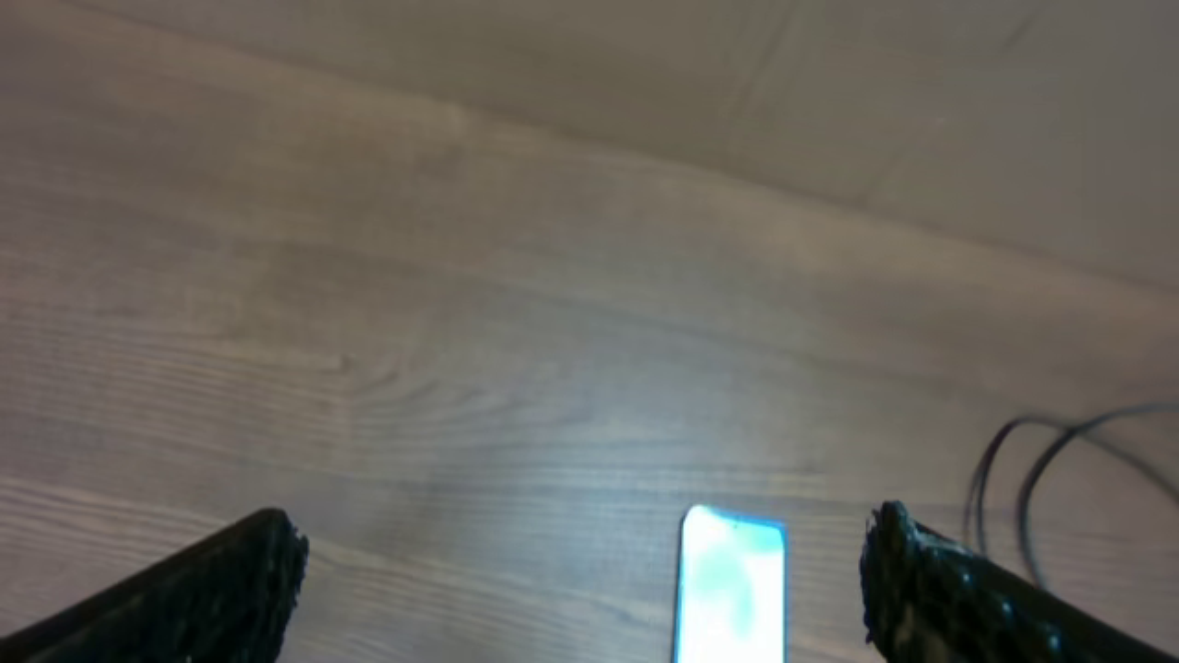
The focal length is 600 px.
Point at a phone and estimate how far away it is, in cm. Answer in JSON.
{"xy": [730, 604], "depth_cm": 40.5}
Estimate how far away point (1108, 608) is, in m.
0.453
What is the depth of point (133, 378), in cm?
40.9
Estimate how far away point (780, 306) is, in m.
0.508
